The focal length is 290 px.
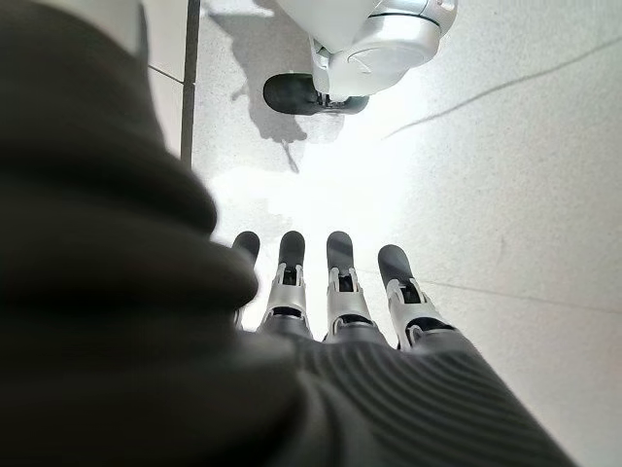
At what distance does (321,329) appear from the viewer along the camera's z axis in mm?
629

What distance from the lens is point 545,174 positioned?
1.652 ft

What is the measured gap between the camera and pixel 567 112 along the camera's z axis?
478mm

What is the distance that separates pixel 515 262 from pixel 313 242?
0.380 metres

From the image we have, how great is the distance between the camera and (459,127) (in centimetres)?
50.4

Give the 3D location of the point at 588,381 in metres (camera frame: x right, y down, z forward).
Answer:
(0.635, 0.309, 0.591)

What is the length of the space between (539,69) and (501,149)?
0.445ft

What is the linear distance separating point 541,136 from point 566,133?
41 millimetres

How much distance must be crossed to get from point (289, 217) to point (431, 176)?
274 mm

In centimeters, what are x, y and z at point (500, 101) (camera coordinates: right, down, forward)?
(35.9, -22.6, 48.7)

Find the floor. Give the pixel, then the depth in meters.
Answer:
(505, 194), 0.518 meters

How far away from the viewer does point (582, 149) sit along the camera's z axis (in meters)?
0.489

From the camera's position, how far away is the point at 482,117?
49.5 cm

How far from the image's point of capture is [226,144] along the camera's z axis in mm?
556

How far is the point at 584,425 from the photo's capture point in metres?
0.615
